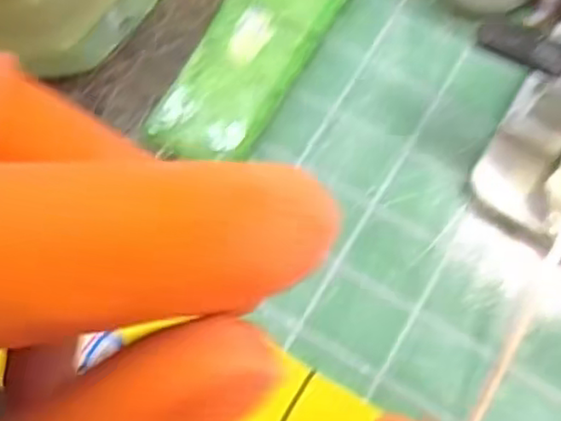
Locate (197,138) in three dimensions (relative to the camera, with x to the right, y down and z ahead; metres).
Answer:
(-0.044, -0.039, 0.356)

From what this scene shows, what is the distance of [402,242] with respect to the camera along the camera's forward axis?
0.352 meters

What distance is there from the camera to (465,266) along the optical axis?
13.60 inches

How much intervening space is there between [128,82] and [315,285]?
0.160m

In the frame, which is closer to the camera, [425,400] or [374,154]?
[425,400]

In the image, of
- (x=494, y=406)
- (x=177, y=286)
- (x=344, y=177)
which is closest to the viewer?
(x=177, y=286)

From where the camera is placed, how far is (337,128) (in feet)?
1.214

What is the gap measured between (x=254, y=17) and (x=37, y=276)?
0.336m

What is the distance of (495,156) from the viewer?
0.339 metres

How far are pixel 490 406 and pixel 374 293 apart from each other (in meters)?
0.079

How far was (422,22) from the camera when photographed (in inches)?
15.25

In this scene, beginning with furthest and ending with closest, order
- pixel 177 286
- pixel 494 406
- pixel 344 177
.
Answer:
pixel 344 177 → pixel 494 406 → pixel 177 286

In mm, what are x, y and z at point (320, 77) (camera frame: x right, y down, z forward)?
(23, -76, 378)

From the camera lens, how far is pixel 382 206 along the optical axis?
14.07 inches

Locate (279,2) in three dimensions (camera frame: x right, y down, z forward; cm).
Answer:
(0.0, -12.0, 38.1)

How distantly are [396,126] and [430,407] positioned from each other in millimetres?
153

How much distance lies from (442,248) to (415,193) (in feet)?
0.111

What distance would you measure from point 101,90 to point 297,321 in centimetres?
17.3

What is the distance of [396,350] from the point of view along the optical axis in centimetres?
33.3

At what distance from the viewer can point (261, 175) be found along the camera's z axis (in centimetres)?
8.0

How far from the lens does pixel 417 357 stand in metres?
0.333

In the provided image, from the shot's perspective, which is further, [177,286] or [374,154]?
[374,154]

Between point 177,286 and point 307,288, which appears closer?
point 177,286
